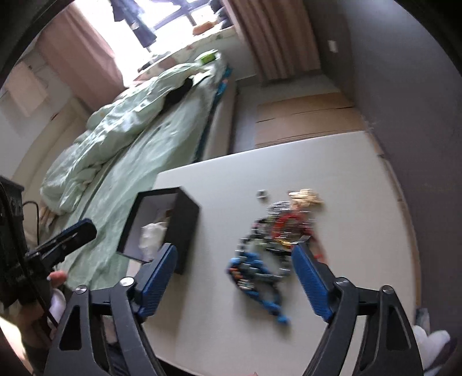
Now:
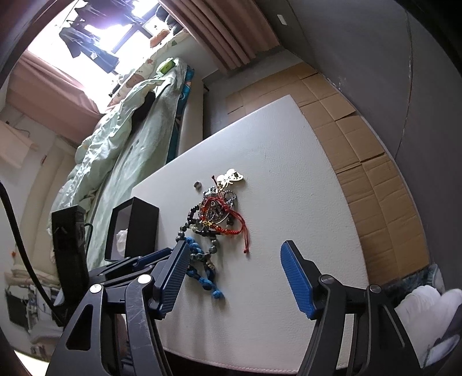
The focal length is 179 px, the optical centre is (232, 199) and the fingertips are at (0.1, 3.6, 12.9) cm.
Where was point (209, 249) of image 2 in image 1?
[281, 270]
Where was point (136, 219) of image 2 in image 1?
[179, 215]
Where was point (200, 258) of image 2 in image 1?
[269, 279]
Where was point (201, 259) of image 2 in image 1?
[271, 281]
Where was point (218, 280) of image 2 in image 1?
[285, 306]
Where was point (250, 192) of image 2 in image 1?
[329, 218]
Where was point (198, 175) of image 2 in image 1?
[261, 183]
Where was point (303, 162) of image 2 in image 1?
[380, 200]
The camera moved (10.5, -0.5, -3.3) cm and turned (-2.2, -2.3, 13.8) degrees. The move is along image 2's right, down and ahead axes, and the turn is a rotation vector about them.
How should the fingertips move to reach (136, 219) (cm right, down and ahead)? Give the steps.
In image 1: (179, 215)
Lens distortion: too large to triangulate
Depth ≈ 27.3 cm
Right of the camera ≈ -16.5 cm
Down from the camera ≈ 3.4 cm
From the fingertips = (right, down, depth) - fingertips = (-16.5, 3.4, 27.3) - (0.1, 3.6, 12.9) = (-16.6, -0.2, 14.4) cm
Is that point where the fingertips would close? no
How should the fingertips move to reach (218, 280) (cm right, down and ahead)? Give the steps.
In image 1: (285, 306)
Lens distortion: too large to triangulate
Depth ≈ 19.9 cm
Right of the camera ≈ -1.7 cm
Down from the camera ≈ 9.8 cm
From the fingertips = (right, down, depth) - fingertips = (-1.7, 9.8, 19.9) - (0.1, 3.6, 12.9) = (-1.8, 6.2, 7.0) cm
Is that point where the fingertips would close? no
